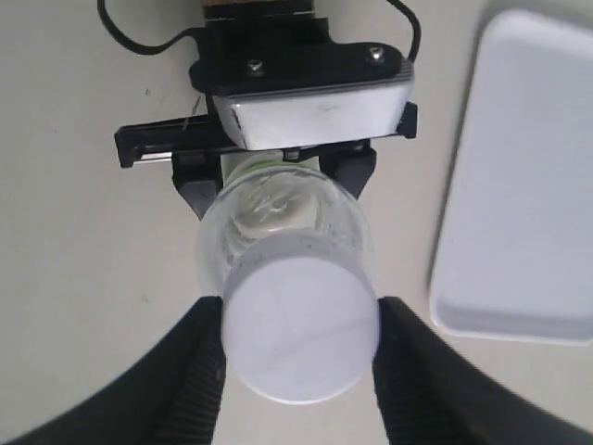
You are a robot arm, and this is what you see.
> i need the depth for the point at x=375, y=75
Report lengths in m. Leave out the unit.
0.177
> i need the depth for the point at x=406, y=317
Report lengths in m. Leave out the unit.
0.099
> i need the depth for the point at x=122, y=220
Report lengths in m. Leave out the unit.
0.321
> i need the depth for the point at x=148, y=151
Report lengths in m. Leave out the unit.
0.254
